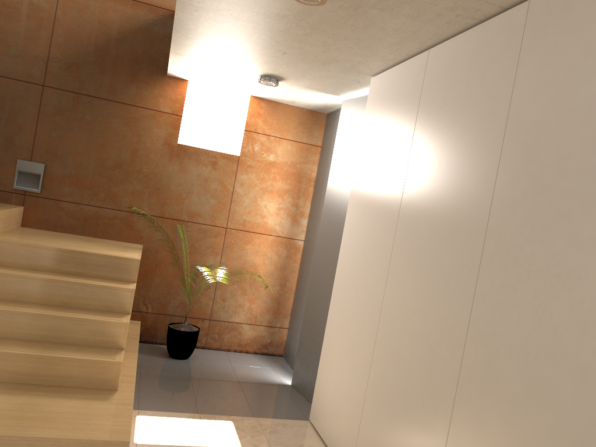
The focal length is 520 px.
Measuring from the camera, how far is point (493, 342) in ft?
6.48

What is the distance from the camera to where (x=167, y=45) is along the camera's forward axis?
15.7ft

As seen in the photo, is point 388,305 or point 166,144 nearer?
point 388,305

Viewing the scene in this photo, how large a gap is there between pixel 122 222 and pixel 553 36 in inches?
154

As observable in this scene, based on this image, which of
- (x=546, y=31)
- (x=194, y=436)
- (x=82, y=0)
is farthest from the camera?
(x=82, y=0)

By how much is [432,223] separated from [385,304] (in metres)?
0.59

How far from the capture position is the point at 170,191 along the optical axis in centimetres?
488

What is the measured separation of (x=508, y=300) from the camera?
76.3 inches

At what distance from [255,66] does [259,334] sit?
265cm

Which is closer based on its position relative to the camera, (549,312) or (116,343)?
(549,312)

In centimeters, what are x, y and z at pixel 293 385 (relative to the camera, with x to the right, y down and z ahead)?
(-4, 139, 444)

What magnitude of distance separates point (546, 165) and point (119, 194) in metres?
3.86

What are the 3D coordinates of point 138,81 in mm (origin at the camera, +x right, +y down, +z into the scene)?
(-1462, -1302, 4741)

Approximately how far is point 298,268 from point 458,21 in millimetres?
3235

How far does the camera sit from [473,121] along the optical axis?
2.35 m

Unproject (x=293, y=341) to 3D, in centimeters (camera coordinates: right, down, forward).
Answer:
(-5, 116, 506)

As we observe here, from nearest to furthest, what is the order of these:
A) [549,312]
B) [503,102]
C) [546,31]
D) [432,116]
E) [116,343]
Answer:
[549,312] → [546,31] → [503,102] → [432,116] → [116,343]

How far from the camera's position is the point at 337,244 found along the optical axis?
414cm

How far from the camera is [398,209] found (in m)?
2.92

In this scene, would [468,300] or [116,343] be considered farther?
[116,343]

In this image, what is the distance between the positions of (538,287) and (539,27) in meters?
1.03

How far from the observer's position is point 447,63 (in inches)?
105

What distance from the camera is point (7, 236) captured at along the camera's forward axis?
3825 mm
